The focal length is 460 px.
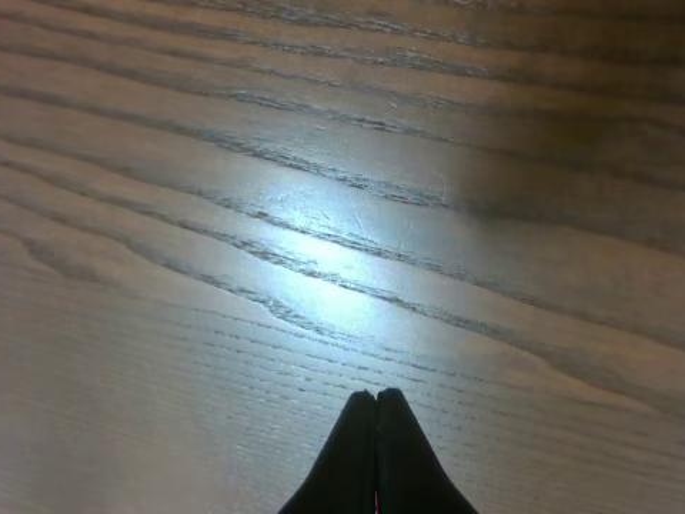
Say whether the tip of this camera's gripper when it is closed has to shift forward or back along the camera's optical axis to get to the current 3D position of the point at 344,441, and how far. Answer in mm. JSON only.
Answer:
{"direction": "back", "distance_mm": 24}

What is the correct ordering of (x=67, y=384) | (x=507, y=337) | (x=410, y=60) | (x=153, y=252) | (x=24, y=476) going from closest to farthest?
1. (x=410, y=60)
2. (x=507, y=337)
3. (x=153, y=252)
4. (x=67, y=384)
5. (x=24, y=476)

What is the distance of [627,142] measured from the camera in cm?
9.7

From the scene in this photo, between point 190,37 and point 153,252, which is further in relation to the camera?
point 153,252

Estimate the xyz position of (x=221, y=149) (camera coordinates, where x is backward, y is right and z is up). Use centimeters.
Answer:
(-12.8, -3.2, 2.9)

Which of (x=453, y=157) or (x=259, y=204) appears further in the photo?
(x=259, y=204)

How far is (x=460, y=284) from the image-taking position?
0.126 meters

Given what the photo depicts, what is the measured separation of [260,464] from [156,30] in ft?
0.529

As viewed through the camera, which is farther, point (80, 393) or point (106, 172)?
point (80, 393)

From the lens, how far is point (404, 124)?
0.110m

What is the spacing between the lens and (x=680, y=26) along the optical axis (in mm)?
85

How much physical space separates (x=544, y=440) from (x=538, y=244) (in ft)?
0.229

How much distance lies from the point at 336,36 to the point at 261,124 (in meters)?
0.030

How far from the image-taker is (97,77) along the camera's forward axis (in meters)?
0.128

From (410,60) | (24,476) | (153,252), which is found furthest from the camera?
(24,476)

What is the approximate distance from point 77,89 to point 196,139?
37 mm

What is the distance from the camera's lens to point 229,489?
0.208m

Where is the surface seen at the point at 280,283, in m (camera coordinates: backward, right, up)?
(-0.144, -0.019, -0.008)

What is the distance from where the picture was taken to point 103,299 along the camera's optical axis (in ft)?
0.560

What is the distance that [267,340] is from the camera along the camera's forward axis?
15.7 centimetres

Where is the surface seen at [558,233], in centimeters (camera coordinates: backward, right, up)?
(-11.1, 5.3, 0.6)

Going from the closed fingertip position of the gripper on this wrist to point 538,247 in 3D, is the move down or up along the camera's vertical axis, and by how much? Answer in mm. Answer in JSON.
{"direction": "up", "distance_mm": 37}

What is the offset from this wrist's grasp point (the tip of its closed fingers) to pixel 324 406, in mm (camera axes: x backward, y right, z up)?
(-70, -12, -18)

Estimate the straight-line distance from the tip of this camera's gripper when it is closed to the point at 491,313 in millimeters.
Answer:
52

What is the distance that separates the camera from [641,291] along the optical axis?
112mm

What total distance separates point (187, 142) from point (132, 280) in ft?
0.193

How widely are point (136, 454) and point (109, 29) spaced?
0.179 m
